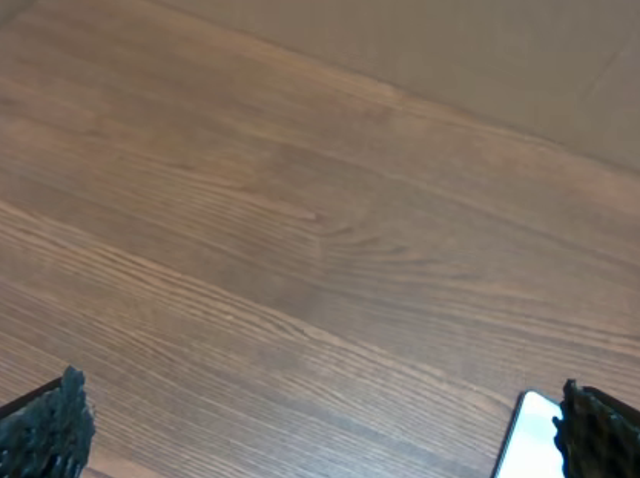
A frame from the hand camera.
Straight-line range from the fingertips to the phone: 39.6 centimeters.
